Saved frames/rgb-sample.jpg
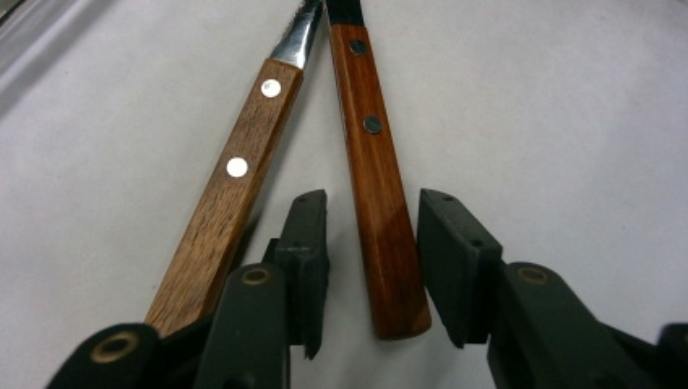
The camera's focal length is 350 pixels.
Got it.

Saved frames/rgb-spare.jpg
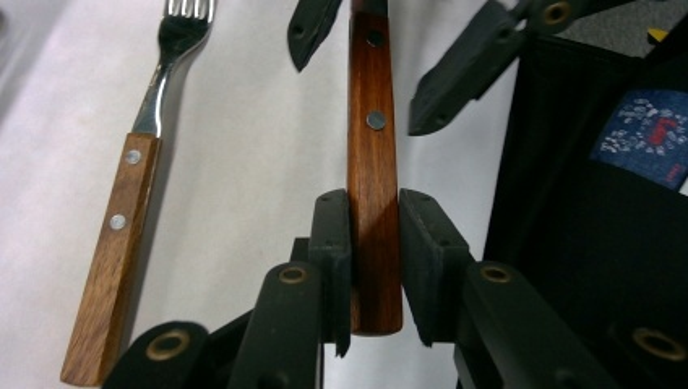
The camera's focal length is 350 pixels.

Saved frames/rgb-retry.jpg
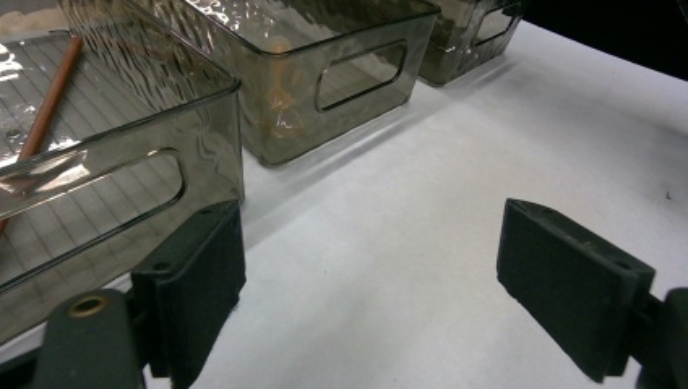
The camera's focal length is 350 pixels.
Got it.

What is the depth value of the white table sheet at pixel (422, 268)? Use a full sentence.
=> The depth of the white table sheet at pixel (422, 268) is 19.0 cm.
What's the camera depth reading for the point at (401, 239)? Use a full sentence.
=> Relative to the camera, the point at (401, 239) sits at a depth of 20.2 cm.
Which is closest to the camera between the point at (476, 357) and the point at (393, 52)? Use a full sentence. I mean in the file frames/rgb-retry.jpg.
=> Comparing the point at (476, 357) and the point at (393, 52), the smaller distance from the camera belongs to the point at (476, 357).
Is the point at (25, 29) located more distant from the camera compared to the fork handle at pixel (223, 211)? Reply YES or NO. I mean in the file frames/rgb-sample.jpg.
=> YES.
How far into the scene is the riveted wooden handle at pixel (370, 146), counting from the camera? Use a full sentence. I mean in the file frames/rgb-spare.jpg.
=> The distance between the camera and the riveted wooden handle at pixel (370, 146) comes out to 8.9 cm.
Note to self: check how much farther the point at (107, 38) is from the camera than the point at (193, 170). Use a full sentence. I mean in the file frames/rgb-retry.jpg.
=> The camera's distance to the point at (107, 38) is greater than its distance to the point at (193, 170) by 8.4 cm.
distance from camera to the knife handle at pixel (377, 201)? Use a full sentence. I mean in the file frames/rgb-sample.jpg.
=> The picture puts the knife handle at pixel (377, 201) at a depth of 10.1 cm.
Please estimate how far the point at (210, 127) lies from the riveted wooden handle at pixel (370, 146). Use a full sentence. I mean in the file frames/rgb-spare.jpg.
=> Between the point at (210, 127) and the riveted wooden handle at pixel (370, 146), the distance is 9.9 cm.
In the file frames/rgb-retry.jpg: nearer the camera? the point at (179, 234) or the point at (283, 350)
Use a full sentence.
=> Of the point at (179, 234) and the point at (283, 350), nearest the camera position is the point at (179, 234).
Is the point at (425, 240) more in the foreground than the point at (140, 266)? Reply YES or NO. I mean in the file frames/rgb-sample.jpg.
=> YES.
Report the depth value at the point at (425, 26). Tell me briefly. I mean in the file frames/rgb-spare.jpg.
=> The depth at the point at (425, 26) is 17.1 cm.
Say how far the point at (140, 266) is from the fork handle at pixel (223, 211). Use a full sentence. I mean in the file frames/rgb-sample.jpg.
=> The segment joining the point at (140, 266) and the fork handle at pixel (223, 211) has a length of 3.3 cm.
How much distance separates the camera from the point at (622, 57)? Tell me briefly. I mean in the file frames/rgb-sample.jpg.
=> The point at (622, 57) sits 12.8 cm from the camera.
